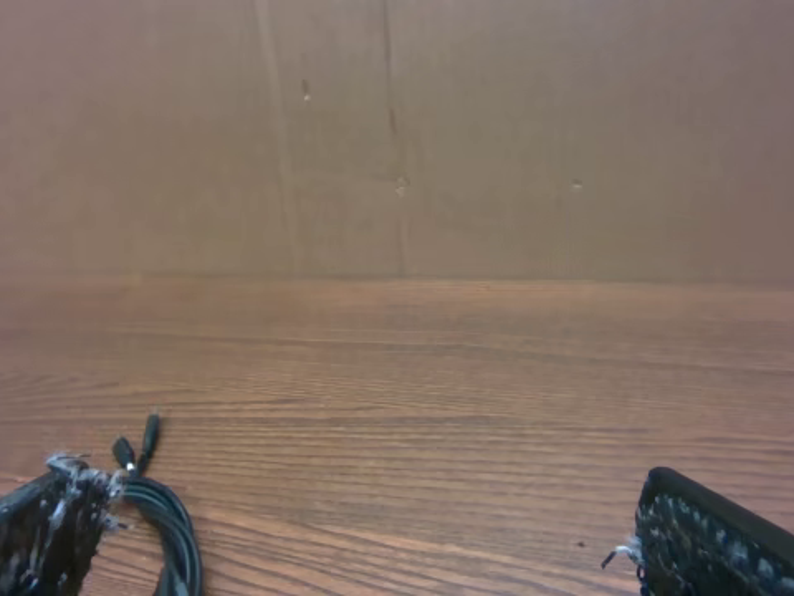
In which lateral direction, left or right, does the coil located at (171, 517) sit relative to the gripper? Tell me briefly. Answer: To center on the coil located at (171, 517), the arm must translate left.
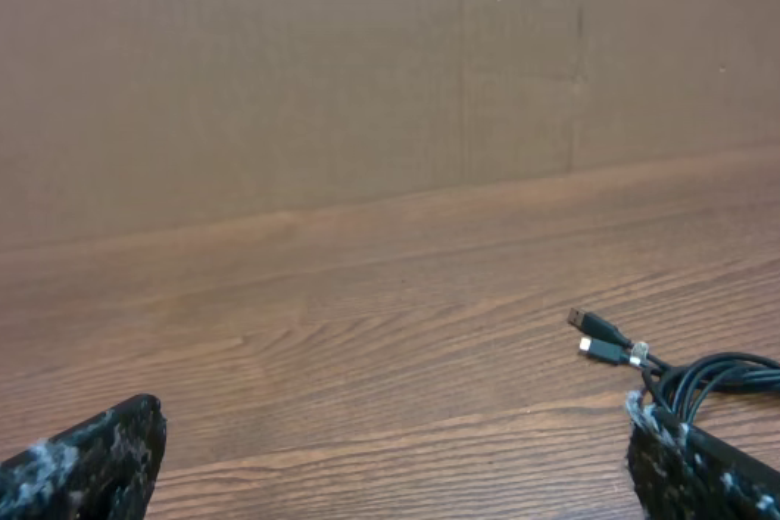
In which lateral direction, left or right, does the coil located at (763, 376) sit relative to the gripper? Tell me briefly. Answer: To center on the coil located at (763, 376), the arm must translate right.
